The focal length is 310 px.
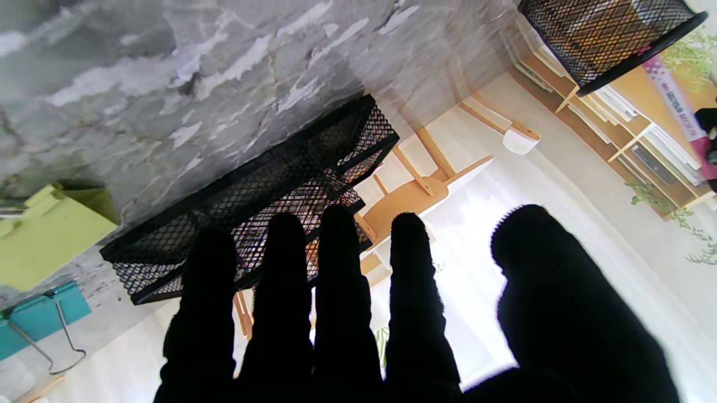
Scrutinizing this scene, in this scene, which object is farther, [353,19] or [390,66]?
[390,66]

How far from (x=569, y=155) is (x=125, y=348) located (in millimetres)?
802

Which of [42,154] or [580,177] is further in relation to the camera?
[580,177]

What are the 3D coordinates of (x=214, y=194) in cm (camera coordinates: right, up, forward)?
(-8.9, 0.6, 19.8)

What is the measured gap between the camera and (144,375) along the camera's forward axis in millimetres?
492

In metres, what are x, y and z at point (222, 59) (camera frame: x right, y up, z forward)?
(-0.047, 0.053, 0.111)

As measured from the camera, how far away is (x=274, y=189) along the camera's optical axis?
22.4 cm

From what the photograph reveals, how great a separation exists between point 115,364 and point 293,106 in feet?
1.93

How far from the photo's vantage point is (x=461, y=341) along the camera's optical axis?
0.43 meters

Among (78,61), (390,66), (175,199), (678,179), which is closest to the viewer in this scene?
(78,61)

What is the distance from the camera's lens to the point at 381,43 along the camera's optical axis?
6.85 inches

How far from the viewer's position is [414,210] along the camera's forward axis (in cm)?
49.7

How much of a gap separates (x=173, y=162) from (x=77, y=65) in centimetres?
7.3

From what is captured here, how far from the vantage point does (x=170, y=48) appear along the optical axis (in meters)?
0.09

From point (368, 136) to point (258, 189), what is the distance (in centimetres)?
9.0

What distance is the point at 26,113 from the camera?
8.3 centimetres

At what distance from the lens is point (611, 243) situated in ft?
1.47

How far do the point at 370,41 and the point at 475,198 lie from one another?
0.38 metres

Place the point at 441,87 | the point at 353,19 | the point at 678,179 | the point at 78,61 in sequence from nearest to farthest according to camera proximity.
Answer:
the point at 78,61, the point at 353,19, the point at 441,87, the point at 678,179

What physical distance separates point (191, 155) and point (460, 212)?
1.375 ft

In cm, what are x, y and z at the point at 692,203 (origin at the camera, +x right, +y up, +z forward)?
(51.6, 0.1, 45.2)

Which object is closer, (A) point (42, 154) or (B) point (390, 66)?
(A) point (42, 154)

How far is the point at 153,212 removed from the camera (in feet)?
0.61
